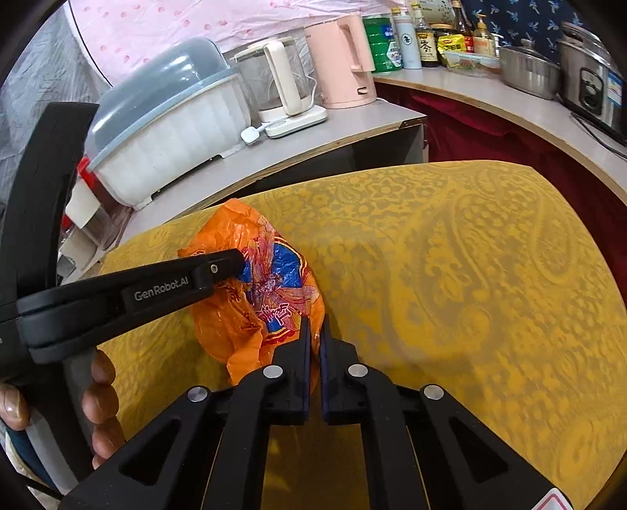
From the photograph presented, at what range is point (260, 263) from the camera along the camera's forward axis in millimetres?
155

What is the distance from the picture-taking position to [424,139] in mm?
430

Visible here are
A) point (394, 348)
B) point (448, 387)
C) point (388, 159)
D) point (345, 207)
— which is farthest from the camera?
point (388, 159)

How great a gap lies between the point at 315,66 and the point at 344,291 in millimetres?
581

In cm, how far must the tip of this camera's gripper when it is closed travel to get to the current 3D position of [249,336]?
4.1

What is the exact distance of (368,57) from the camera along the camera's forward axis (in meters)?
0.380

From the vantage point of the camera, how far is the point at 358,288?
0.158 meters

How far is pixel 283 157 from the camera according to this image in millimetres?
390

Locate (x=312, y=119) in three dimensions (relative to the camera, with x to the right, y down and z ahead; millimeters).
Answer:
(-6, -302, 446)

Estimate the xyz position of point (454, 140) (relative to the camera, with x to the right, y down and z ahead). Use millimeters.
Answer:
(327, -290, 449)

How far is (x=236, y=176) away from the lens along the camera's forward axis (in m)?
0.392

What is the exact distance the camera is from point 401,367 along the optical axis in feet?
0.390

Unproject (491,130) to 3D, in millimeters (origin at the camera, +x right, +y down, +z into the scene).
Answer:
(329, -247, 311)

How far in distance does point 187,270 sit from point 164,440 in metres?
0.082

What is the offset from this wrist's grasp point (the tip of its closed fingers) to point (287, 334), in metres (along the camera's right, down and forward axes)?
(-0.017, 0.003, 0.003)

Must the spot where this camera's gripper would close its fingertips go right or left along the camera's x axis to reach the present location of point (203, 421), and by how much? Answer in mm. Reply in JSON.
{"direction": "left", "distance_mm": 34}

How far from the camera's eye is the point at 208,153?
44.7 centimetres

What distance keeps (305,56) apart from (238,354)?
67.6 centimetres

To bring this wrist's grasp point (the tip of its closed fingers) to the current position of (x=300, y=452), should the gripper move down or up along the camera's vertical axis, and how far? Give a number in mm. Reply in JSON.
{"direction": "down", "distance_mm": 65}

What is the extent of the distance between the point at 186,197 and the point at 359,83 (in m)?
0.466

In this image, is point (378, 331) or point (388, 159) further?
point (388, 159)

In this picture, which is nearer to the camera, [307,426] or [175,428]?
[175,428]

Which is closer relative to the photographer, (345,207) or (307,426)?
(307,426)

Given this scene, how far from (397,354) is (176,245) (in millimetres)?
261

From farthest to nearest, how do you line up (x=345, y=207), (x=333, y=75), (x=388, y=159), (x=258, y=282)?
(x=388, y=159) → (x=333, y=75) → (x=345, y=207) → (x=258, y=282)

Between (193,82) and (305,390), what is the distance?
0.555 meters

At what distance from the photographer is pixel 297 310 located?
0.138m
